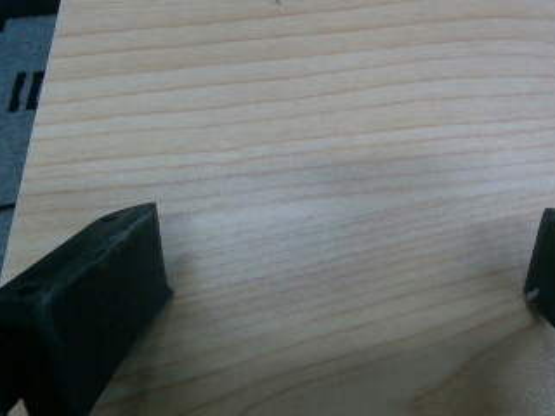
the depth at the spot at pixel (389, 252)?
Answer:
9.7 cm
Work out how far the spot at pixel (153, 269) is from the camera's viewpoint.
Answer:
8.0 cm
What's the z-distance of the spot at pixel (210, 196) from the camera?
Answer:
10.7 cm
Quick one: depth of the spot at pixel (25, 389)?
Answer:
6.0 cm
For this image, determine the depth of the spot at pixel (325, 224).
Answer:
10.1 cm
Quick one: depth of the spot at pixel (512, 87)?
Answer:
11.7 cm
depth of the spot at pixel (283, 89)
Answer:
12.2 cm
